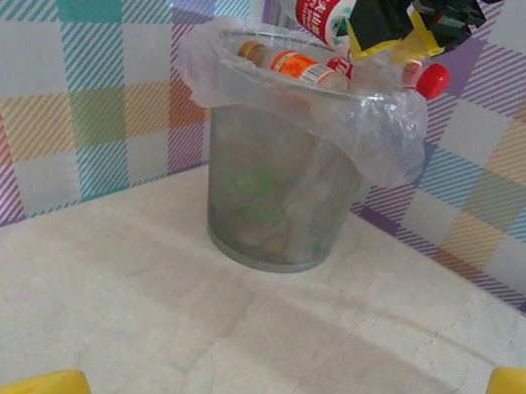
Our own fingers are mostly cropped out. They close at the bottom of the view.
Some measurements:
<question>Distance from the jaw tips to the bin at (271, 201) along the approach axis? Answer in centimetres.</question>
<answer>41.8 cm</answer>
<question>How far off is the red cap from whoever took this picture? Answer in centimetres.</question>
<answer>39.1 cm</answer>
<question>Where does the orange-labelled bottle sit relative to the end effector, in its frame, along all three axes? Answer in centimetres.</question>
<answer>right by 1.3 cm; up by 5.7 cm; forward by 41.5 cm</answer>
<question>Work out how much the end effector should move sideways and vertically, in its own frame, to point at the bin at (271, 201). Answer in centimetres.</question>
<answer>left by 1.7 cm; down by 10.5 cm</answer>
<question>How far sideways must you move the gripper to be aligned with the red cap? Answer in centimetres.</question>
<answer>right by 14.9 cm</answer>
